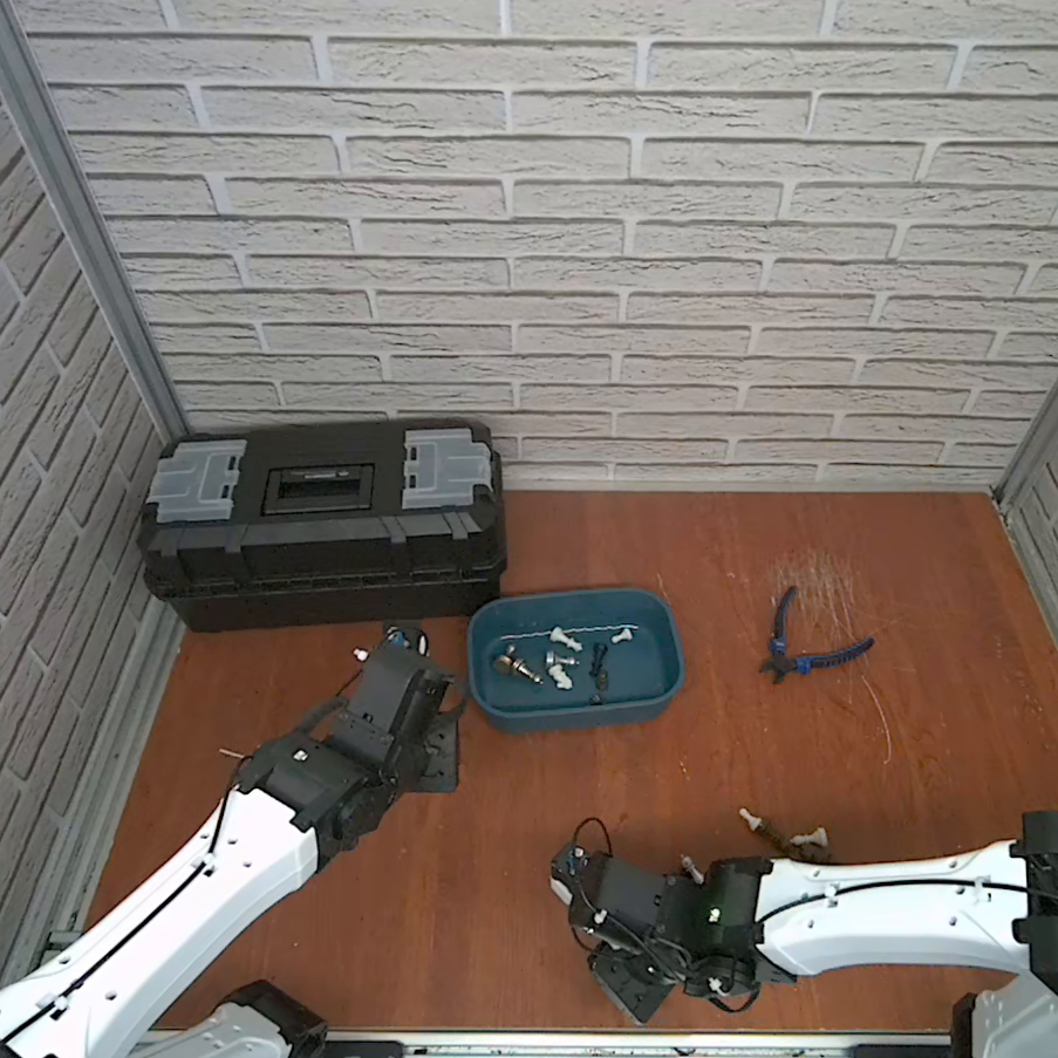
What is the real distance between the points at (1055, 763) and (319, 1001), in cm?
83.1
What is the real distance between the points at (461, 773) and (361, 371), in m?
0.614
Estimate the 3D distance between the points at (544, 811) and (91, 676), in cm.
55.8
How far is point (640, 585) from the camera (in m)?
1.125
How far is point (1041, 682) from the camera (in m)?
1.029
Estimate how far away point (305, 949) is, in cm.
83.8
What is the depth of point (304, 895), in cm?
54.5
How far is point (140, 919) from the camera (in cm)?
46.4
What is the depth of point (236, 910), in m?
0.494
